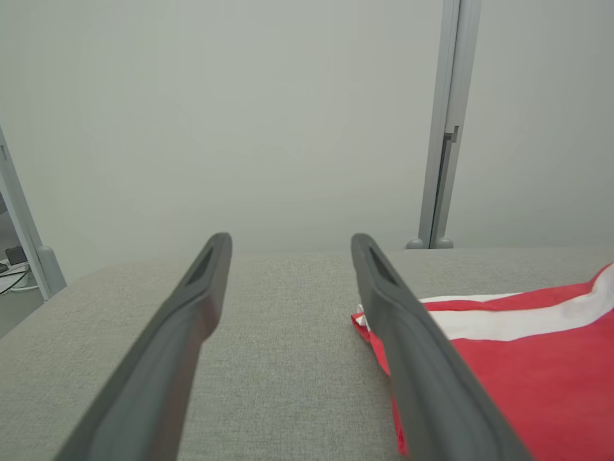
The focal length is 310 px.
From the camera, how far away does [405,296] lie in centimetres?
8.0

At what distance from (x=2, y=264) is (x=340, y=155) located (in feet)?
4.757

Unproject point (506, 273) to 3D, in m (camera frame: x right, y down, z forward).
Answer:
(0.254, 0.054, 0.401)

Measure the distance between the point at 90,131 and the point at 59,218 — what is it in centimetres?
27.2

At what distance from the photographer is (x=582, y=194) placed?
722mm

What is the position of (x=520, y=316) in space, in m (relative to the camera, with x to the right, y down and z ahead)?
(0.200, 0.080, 0.295)

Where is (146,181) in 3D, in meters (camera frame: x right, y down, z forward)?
(-0.394, -0.121, 0.756)

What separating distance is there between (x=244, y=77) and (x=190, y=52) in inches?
4.72

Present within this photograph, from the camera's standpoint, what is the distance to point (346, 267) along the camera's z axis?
43.9 centimetres

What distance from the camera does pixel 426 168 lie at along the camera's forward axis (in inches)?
28.06

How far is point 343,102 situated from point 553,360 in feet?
1.874

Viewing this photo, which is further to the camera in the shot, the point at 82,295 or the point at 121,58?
the point at 121,58

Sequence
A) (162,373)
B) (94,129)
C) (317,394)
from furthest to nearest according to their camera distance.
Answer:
(94,129) > (317,394) > (162,373)

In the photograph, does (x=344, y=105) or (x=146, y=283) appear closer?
(x=146, y=283)

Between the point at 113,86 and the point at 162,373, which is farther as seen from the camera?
the point at 113,86

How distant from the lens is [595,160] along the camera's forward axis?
0.687m

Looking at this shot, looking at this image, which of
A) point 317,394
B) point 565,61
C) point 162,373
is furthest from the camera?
point 565,61

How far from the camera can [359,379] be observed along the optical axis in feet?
0.868

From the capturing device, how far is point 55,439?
0.735ft

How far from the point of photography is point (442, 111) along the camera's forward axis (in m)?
0.660

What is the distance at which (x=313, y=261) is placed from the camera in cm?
46.0

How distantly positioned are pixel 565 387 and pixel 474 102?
0.597 m

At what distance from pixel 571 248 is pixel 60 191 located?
1.084 metres
